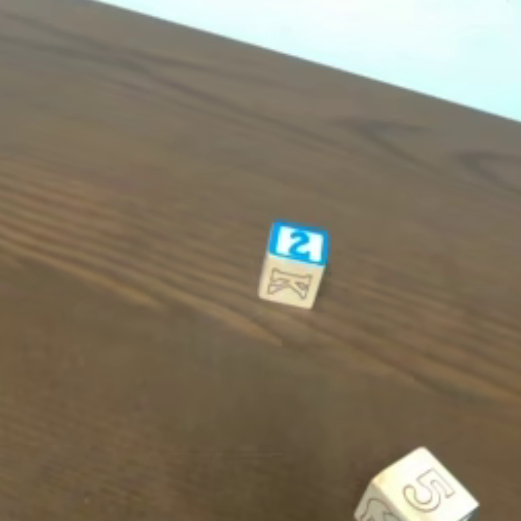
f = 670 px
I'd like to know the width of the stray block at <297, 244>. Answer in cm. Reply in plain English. That'd be about 2.8 centimeters.
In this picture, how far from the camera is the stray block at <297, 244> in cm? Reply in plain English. I'd estimate 33.5 centimeters.
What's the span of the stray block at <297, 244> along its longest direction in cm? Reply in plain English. It's 4.0 centimeters long.
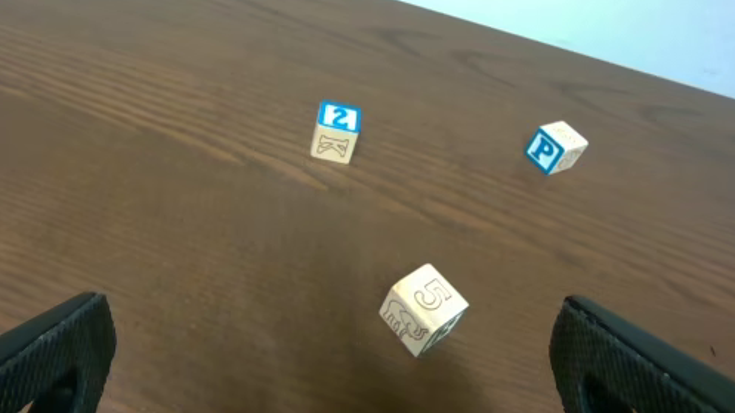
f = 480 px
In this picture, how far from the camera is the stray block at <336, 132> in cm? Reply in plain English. I'd estimate 32.9 centimeters.
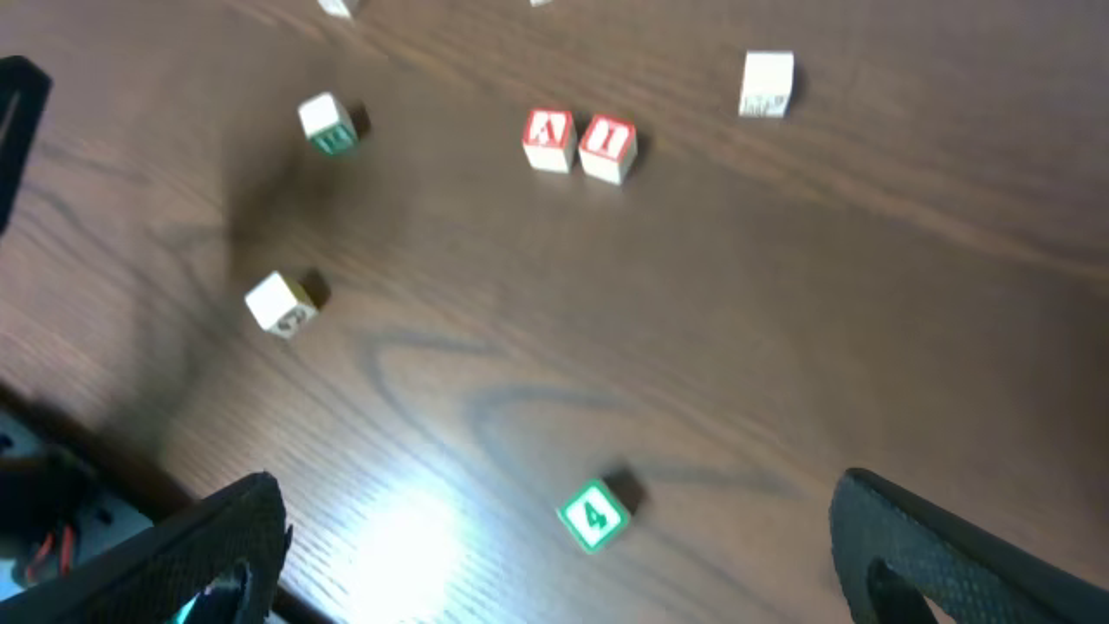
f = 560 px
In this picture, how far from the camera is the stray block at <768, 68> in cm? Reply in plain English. I'd estimate 37.1 centimeters.
